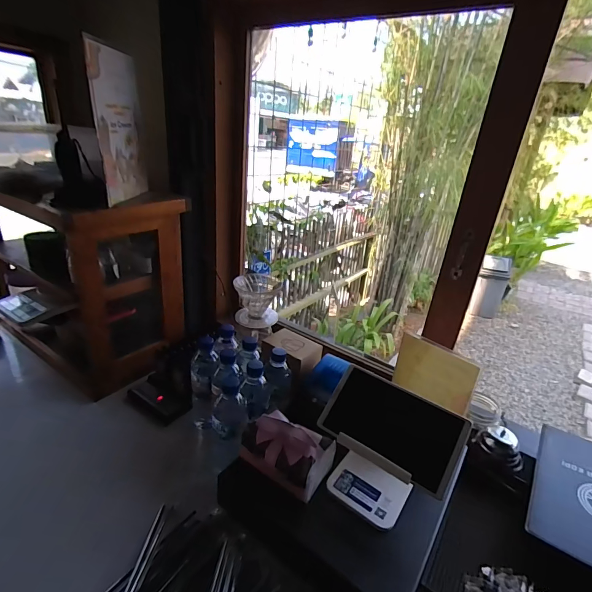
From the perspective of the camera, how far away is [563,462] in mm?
718

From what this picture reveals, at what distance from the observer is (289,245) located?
254.1 cm

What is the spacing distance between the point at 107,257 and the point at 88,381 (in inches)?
12.19

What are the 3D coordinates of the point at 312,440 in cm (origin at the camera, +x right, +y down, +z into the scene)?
(2.8, 24.0, 58.9)

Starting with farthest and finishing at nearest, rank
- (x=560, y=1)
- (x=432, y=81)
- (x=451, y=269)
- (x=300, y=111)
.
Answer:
1. (x=432, y=81)
2. (x=300, y=111)
3. (x=451, y=269)
4. (x=560, y=1)

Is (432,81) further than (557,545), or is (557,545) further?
(432,81)

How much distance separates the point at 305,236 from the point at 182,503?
2155mm

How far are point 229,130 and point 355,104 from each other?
1.964 metres

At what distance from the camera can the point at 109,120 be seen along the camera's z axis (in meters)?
0.688

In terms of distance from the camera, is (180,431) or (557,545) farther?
(180,431)

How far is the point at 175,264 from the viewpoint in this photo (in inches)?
37.04

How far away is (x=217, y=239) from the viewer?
3.394 feet

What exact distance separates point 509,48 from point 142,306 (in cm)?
93.0

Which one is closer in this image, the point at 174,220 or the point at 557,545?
the point at 557,545

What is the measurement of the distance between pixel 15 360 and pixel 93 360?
0.401 metres

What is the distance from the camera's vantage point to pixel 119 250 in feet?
2.736

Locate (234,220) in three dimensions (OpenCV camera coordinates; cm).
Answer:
(-18.3, -22.4, 104.6)

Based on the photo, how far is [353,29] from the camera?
7.142 feet

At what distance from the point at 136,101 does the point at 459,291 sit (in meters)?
0.834

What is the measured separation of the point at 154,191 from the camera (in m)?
0.893

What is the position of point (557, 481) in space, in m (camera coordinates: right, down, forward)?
(0.501, 0.356, 0.677)

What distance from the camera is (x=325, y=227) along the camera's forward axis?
277.9cm

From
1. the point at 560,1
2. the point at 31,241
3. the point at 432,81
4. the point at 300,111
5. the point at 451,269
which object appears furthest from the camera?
the point at 432,81
